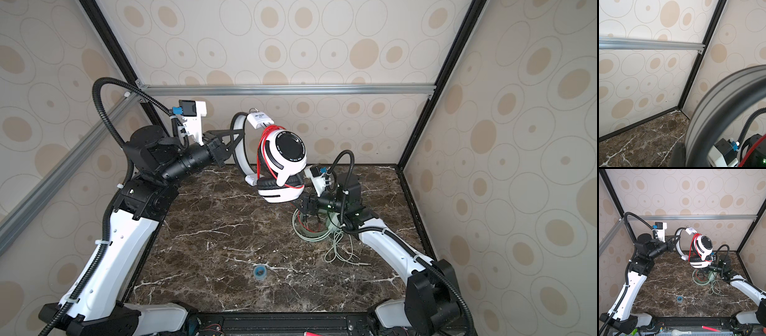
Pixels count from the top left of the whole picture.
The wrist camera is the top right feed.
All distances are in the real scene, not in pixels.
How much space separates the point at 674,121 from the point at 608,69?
1.622 ft

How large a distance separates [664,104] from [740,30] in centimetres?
60.1

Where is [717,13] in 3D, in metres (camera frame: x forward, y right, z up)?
(0.772, 0.195, 0.365)

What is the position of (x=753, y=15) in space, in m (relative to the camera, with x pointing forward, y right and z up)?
(0.680, 0.350, 0.315)

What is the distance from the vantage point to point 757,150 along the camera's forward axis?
0.31 meters

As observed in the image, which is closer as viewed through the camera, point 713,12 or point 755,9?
point 755,9

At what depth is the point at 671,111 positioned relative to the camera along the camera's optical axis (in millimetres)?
975

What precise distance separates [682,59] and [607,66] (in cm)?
39.8

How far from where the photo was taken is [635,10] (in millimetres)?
483

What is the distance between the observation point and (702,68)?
3.036 ft

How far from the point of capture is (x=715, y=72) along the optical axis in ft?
2.84

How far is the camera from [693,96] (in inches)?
39.59

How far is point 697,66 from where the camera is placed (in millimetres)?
917

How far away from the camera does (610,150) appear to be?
0.65 meters

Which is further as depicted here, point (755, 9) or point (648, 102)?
point (648, 102)

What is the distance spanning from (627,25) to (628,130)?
0.48m

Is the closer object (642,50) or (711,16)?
(642,50)
